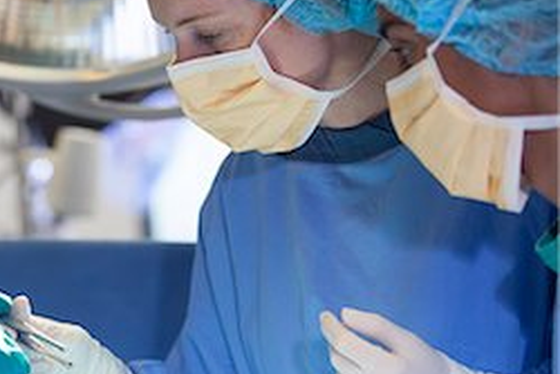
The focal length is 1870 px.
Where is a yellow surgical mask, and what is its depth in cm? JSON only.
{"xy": [254, 99], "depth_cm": 198.6}
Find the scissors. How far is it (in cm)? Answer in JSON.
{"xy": [34, 339], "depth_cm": 205.7}
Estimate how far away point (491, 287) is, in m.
1.962
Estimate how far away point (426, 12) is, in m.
1.724
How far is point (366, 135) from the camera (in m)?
2.083
